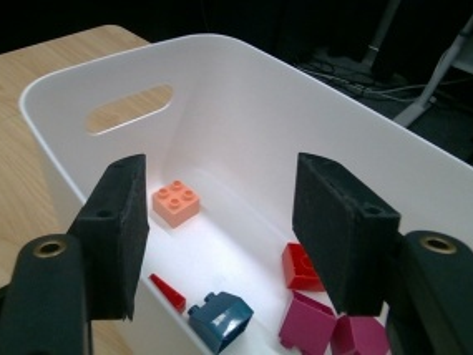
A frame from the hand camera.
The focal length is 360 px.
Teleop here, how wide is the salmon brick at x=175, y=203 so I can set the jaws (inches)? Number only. 1.5
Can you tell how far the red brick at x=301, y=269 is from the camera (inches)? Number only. 10.9
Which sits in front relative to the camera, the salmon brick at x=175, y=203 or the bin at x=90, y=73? bin
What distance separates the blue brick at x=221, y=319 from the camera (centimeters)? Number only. 24.2
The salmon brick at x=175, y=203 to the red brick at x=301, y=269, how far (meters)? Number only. 0.116
